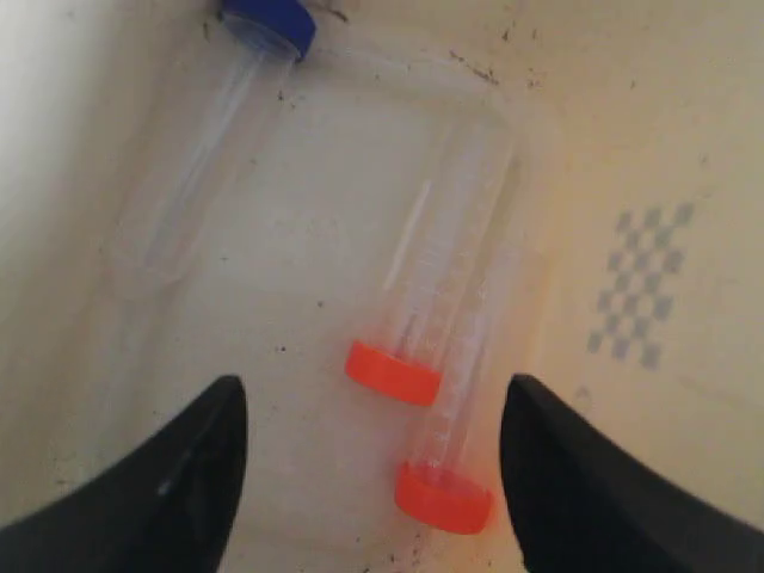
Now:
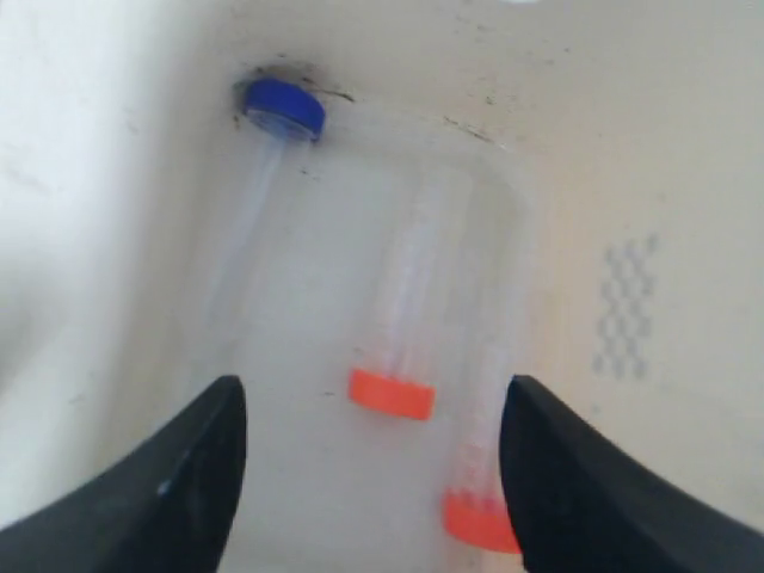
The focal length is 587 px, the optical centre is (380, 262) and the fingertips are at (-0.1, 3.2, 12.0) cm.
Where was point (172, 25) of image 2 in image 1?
out of view
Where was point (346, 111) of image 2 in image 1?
[337, 32]
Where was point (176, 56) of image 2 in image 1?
out of view
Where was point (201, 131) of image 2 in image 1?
[161, 35]
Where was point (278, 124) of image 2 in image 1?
[260, 37]
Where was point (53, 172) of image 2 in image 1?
out of view
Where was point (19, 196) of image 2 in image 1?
out of view
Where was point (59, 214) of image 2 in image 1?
out of view
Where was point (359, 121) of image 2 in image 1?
[351, 44]
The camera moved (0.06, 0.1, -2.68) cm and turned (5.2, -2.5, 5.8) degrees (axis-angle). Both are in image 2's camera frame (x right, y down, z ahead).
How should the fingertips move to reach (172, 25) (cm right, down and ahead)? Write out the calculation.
Match in image 1: out of view, so can't triangulate
Estimated depth ≈ 17.7 cm
Right of the camera = (x - centre x) × depth / focal length = (172 - 380) × 17.7 / 587 = -6.3 cm
Down from the camera = (y - centre y) × depth / focal length = (25 - 262) × 17.7 / 587 = -7.1 cm
From the fingertips = (right, down, depth) - fingertips = (-6.3, -7.1, 17.7) - (-0.1, 3.2, 12.0) = (-6.2, -10.3, 5.7) cm
Between the fingers? no
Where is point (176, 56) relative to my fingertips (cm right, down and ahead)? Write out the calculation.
Match in image 1: out of view, so can't triangulate
Estimated depth ≈ 19.0 cm
Right of the camera = (x - centre x) × depth / focal length = (176 - 380) × 19.0 / 587 = -6.6 cm
Down from the camera = (y - centre y) × depth / focal length = (56 - 262) × 19.0 / 587 = -6.7 cm
From the fingertips = (right, down, depth) - fingertips = (-6.6, -6.7, 19.0) - (-0.1, 3.2, 12.0) = (-6.5, -9.9, 7.0) cm
Between the fingers? no
